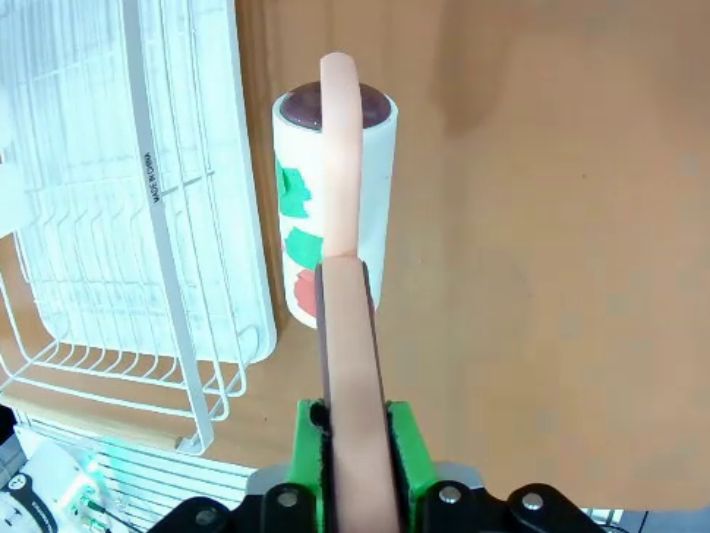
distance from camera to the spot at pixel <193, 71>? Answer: around 39.0 centimeters
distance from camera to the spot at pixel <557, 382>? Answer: around 41.2 centimeters
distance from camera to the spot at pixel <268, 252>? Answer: around 44.3 centimeters
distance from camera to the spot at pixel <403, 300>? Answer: around 42.8 centimeters
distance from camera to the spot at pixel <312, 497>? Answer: around 10.5 centimeters
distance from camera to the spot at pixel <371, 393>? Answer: around 14.2 centimeters
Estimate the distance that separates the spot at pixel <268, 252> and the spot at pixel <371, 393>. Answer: around 31.4 centimeters
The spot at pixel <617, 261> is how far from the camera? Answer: around 36.3 centimeters
